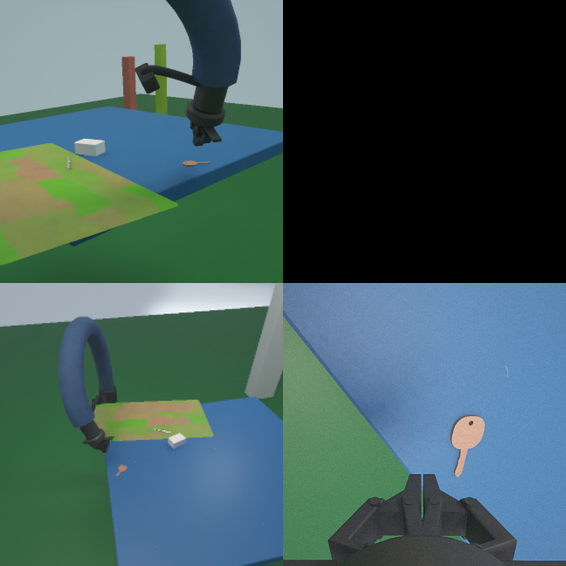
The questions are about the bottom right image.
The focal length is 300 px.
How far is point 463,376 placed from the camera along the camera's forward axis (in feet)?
0.673

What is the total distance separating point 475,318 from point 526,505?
0.194 m

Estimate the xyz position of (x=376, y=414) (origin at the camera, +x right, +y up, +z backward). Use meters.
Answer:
(-0.031, 0.007, -0.190)

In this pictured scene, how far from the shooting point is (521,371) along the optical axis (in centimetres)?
22.3

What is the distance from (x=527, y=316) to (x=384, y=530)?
16.7 centimetres

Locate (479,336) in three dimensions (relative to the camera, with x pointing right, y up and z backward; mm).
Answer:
(36, 58, -197)

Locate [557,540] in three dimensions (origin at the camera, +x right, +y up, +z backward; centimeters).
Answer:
(15.5, -13.6, -35.1)

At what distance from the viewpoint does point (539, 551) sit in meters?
0.345

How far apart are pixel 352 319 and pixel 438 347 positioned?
0.184ft

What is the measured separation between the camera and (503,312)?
197 mm

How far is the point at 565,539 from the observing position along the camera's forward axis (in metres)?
0.356

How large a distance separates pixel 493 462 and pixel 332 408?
738 mm

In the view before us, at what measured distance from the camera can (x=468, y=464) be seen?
0.241 metres

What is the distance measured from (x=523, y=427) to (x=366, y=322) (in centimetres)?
15.4

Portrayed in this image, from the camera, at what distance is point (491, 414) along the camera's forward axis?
0.751 feet

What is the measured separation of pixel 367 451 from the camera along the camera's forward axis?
101.5 centimetres

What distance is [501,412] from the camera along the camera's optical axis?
23.2cm

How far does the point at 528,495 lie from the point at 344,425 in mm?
744
